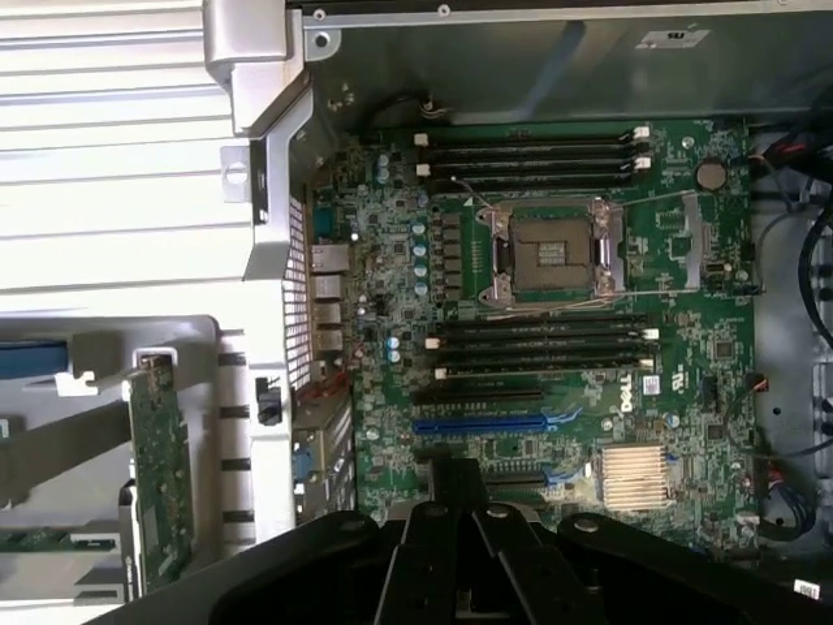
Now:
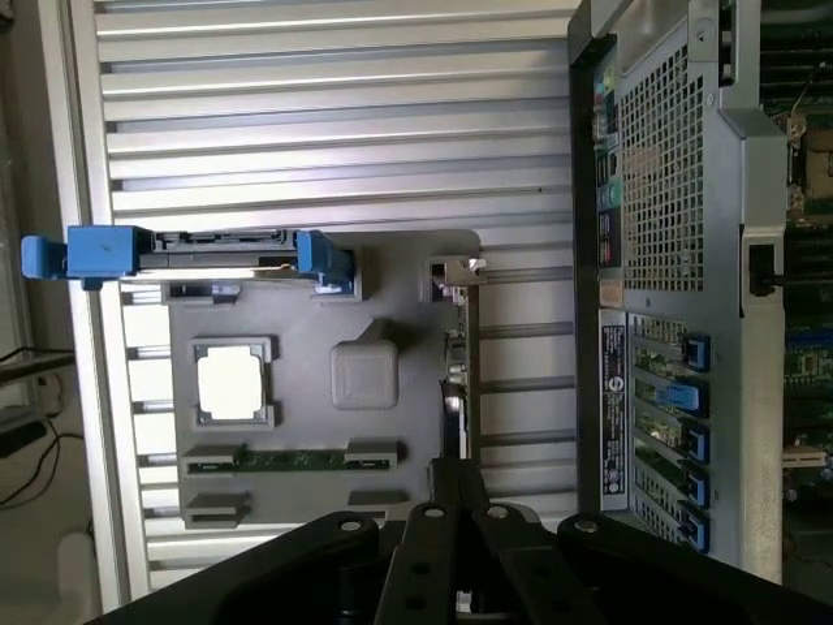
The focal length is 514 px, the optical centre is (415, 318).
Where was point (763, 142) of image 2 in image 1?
[258, 285]
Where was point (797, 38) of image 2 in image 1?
[496, 138]
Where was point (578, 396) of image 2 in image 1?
hidden
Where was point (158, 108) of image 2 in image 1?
out of view
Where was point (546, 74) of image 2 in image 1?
hidden
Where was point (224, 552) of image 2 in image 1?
out of view
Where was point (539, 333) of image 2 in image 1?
hidden
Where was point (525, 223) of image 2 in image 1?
hidden
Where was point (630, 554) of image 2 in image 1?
on the gripper
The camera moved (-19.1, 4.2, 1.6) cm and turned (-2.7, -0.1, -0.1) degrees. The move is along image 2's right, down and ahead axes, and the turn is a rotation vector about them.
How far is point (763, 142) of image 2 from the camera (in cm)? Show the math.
In image 1: (258, 285)
Lens distortion: small
Corrected for the turn = (258, 285) rotated by (2.7, 0.1, 0.1) degrees = (258, 260)
Parallax in x = 258 - 763 = -505 px
Pixels from centre = 258 - 415 = -157 px
Depth = (focal length * move right - pixels from centre * move ahead) / parallax = (514 * (-19.1) - (-157) * 1.6) / (-505) = (-9817.4 - (-251.2)) / (-505) = -9566.2 / (-505) = 18.9 cm
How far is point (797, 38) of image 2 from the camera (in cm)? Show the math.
In image 1: (496, 138)
Lens distortion: small
Corrected for the turn = (496, 138) rotated by (2.7, 0.1, 0.1) degrees = (499, 110)
Parallax in x = 499 - 797 = -298 px
Pixels from centre = 499 - 415 = 84 px
Depth = (focal length * move right - pixels from centre * move ahead) / parallax = (514 * (-19.1) - 84 * 1.6) / (-298) = (-9817.4 - 134.4) / (-298) = -9951.8 / (-298) = 33.4 cm
